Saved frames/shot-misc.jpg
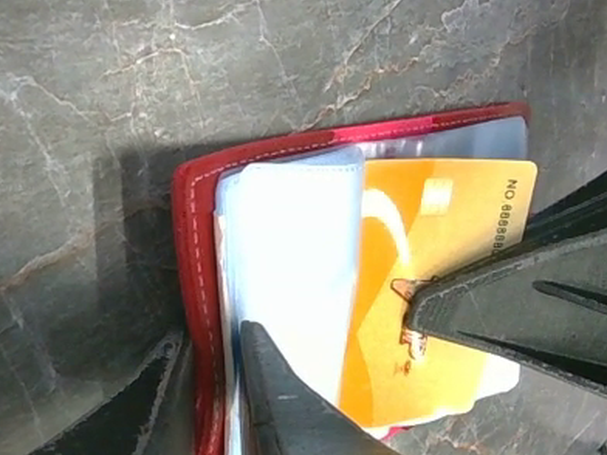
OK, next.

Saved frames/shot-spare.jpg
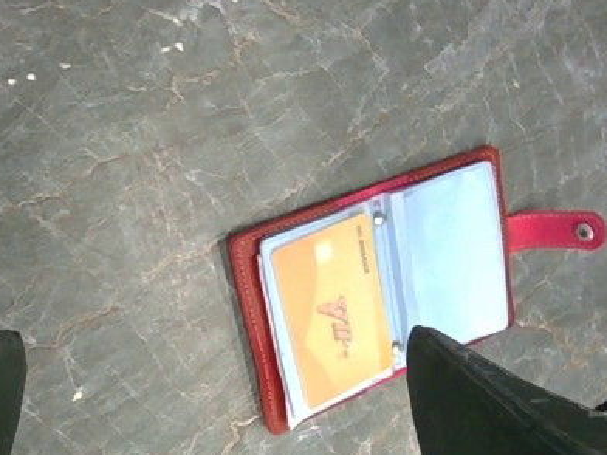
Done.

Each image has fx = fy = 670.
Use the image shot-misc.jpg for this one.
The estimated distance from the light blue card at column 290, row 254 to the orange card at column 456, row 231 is 5.6 cm.
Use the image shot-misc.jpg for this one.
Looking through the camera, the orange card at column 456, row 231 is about 19.3 cm away.
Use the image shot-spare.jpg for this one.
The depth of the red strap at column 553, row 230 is 38.0 cm.
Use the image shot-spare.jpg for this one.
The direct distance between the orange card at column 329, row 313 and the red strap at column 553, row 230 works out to 14.1 cm.
